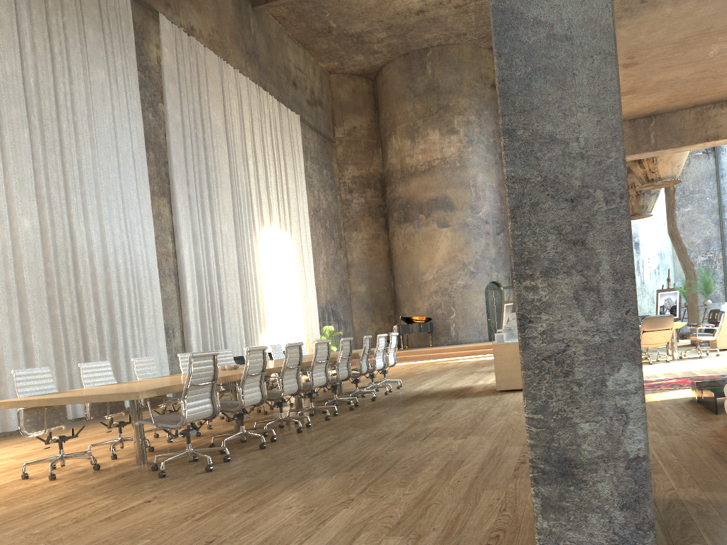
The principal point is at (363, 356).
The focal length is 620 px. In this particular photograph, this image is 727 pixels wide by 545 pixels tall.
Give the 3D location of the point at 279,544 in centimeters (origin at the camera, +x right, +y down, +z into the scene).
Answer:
(-43, 97, 321)

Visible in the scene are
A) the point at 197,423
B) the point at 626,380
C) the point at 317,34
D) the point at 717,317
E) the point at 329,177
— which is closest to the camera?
the point at 626,380

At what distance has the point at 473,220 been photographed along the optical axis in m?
23.6

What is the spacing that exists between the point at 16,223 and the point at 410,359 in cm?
1409

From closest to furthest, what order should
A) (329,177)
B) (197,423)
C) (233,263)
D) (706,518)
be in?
(706,518) < (197,423) < (233,263) < (329,177)

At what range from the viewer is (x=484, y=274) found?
2372 cm

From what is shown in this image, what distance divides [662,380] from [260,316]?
11246mm

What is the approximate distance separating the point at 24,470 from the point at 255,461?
221 cm

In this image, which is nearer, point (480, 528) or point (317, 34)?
point (480, 528)

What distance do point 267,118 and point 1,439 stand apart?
13.0m

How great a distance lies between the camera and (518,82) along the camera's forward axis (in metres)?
2.43

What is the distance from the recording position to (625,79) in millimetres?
7664

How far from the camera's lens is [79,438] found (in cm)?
854

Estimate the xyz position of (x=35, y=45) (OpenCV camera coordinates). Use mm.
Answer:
(-5542, -5253, 10531)

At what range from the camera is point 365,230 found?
25.4 m

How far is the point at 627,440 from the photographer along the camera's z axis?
7.82 ft

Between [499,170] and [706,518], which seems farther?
[499,170]

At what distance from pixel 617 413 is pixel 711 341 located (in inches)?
509

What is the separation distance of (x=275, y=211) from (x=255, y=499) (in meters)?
15.7

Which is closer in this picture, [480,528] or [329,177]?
[480,528]

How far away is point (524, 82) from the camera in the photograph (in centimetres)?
242

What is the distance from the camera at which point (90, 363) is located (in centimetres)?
678

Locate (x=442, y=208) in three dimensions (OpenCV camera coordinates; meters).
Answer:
(3.00, -5.60, 23.63)
